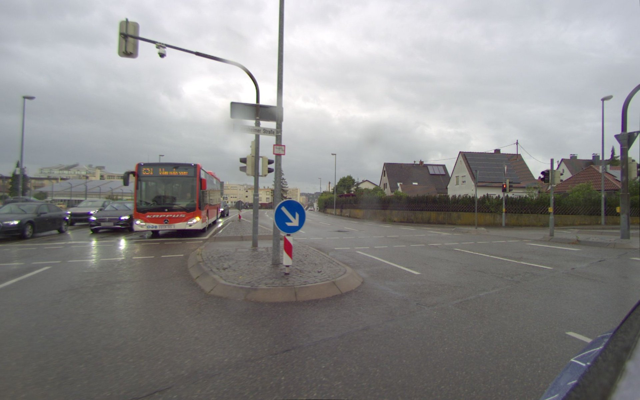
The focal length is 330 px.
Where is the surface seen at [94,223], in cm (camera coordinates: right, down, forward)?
(-1032, 122, 1544)

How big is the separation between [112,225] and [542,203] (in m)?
25.7

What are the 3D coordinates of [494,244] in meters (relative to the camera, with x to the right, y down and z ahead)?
(5.75, 1.50, 10.62)

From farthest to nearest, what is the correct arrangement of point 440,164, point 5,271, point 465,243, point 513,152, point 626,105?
point 440,164 → point 513,152 → point 626,105 → point 465,243 → point 5,271

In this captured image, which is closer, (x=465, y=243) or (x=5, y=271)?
(x=5, y=271)

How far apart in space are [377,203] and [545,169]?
694 inches

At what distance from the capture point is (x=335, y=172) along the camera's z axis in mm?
44887

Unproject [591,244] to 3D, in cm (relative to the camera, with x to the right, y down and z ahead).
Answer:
(887, 148, 1064)

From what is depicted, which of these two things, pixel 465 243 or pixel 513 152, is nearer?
pixel 465 243

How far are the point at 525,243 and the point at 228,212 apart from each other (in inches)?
1105

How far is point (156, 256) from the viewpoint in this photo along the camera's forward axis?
848 centimetres

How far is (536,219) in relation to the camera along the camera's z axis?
2213 centimetres

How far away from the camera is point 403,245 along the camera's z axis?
416 inches

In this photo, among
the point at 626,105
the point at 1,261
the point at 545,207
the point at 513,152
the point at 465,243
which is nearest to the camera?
the point at 1,261

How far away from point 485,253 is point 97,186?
3630cm

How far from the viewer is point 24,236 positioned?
1315cm

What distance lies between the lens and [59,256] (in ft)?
27.9

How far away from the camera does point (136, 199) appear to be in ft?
42.9

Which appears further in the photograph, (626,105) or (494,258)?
(626,105)

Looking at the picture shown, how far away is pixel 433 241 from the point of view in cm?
1166

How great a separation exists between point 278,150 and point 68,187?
2961cm

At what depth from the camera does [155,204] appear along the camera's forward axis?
1397 centimetres

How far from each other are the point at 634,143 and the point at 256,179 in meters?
14.0
